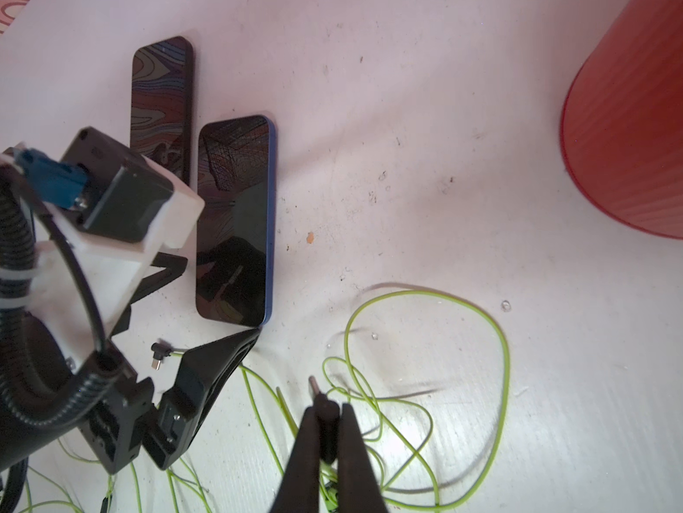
Q: Range to the spot at (403,381)? No need to be exact.
A: 189mm.
Q: Depth estimate for the spot at (462,24), please. No need to be exact.
A: 177mm.
Q: What is the distance between the camera and the spot at (4,119)? No need to be exact.
A: 373mm.
Q: Tell me if the spot at (171,65) is nearer to the camera than 500mm.
A: Yep.
Q: Depth of the spot at (324,151) from the viewer? No need to be exact.
A: 208mm.
Q: If I drew a straight line from the spot at (612,421) to the spot at (638,263), how long would it be? No need to be exact.
A: 75mm.
